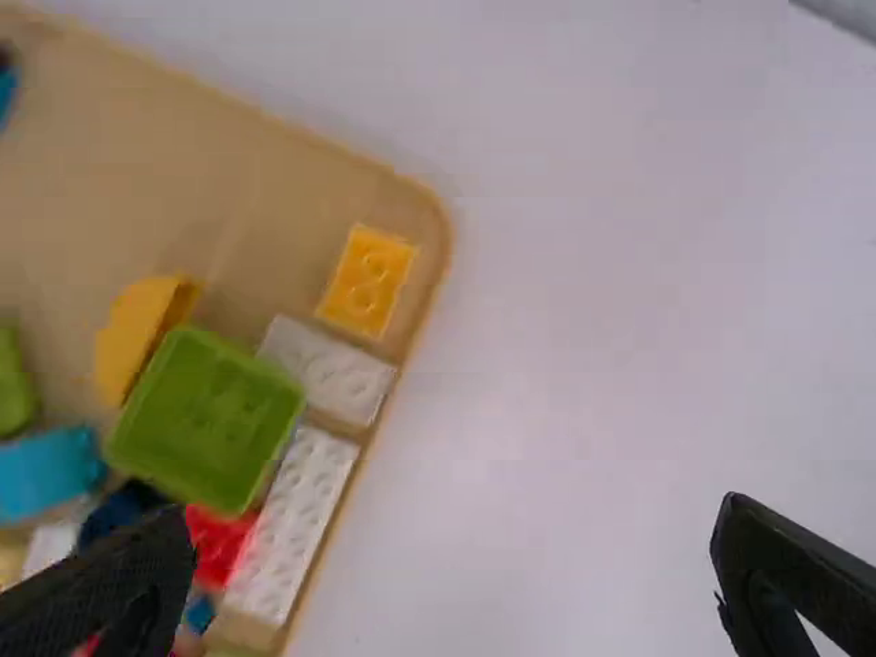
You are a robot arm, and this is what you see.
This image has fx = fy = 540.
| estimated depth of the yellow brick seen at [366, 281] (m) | 0.26 |
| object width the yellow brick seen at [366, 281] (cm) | 3 |
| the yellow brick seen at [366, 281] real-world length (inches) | 2 |
